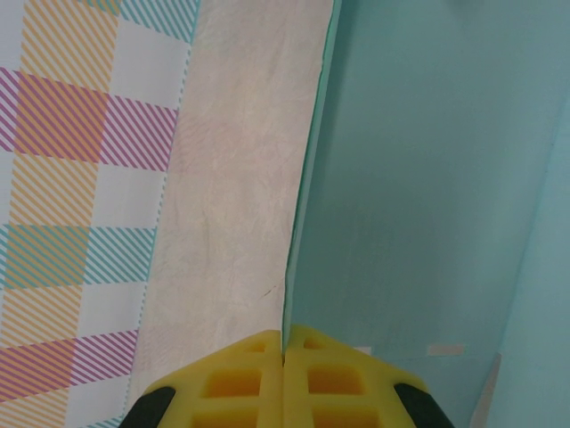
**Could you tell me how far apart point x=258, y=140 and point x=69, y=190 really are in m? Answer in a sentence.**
I'd say 0.278 m.

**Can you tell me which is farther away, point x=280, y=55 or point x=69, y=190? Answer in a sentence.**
My answer is point x=69, y=190.

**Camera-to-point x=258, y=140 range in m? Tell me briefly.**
Looks like 0.309 m.

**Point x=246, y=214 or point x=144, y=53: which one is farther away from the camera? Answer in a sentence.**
Point x=144, y=53, it's more distant.

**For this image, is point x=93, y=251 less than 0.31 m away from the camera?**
nope

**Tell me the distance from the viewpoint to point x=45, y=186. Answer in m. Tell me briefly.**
Approximately 0.420 m.

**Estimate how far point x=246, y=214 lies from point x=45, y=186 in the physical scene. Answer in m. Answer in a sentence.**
It's about 0.275 m.

